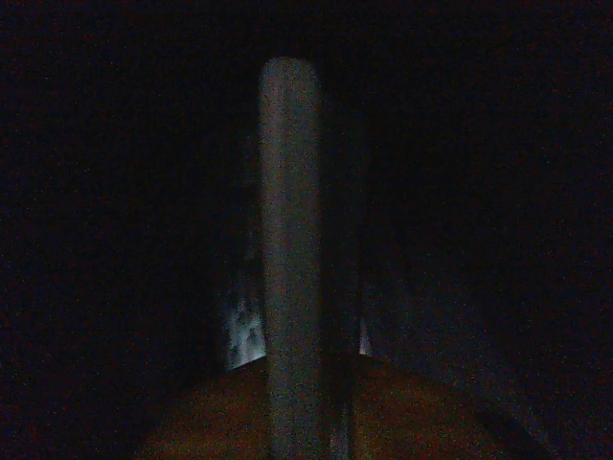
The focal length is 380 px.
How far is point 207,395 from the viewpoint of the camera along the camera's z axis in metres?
0.073

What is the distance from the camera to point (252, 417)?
0.221 ft

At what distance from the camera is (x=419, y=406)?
0.072 metres

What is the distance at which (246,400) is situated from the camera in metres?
0.070

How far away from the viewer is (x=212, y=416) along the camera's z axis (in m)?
0.068

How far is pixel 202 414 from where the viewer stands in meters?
0.070
